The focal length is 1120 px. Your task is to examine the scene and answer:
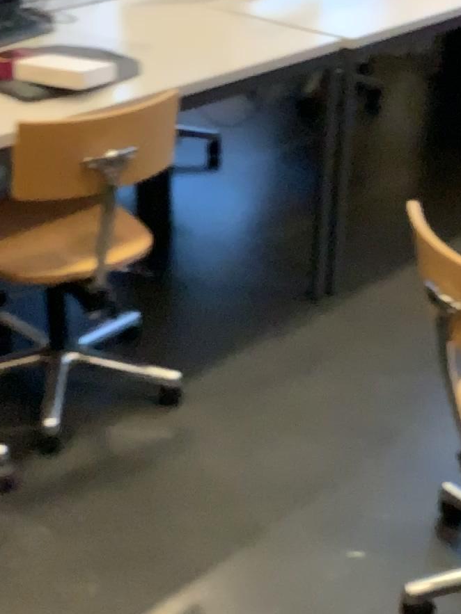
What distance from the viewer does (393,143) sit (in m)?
4.33

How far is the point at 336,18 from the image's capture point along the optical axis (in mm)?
3129

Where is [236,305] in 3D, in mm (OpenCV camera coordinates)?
(17, -4, 3182)

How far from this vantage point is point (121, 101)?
7.58ft

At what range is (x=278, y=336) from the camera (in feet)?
9.92

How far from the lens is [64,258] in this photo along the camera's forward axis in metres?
2.53

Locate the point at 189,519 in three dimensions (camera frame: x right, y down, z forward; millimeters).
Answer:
(-85, 439, 2304)

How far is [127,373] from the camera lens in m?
2.81

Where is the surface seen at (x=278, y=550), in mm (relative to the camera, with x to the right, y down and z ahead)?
(95, 486, 2214)

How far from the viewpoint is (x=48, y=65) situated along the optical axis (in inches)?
102

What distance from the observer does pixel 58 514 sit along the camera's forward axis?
2.31 meters

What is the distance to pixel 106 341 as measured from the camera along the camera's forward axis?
2.91m
